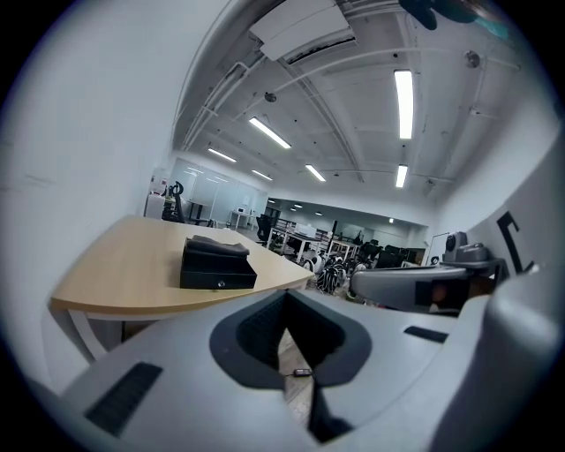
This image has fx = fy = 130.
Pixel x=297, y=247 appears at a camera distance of 11.6 feet.
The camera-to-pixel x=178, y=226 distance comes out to 2.9 feet.
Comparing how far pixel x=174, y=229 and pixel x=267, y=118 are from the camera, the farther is pixel x=267, y=118.
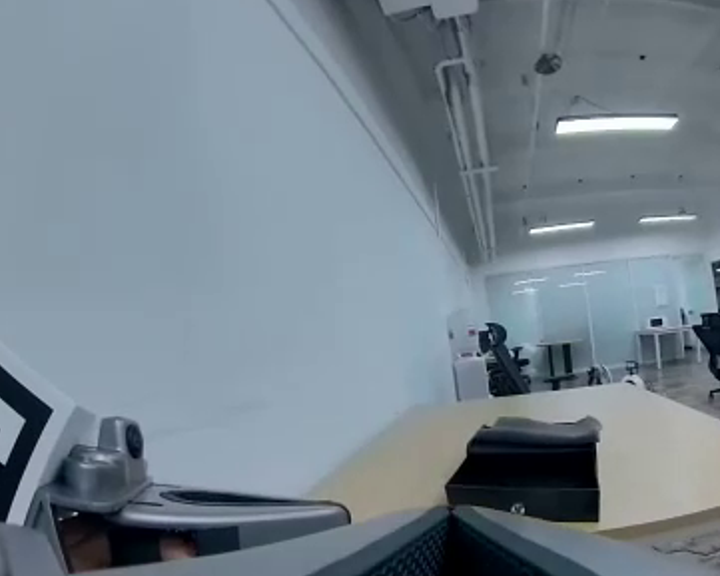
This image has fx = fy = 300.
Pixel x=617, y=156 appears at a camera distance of 11.0 feet.
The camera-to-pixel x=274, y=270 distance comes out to 2.5 feet.
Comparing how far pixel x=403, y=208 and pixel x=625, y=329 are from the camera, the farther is pixel x=625, y=329.
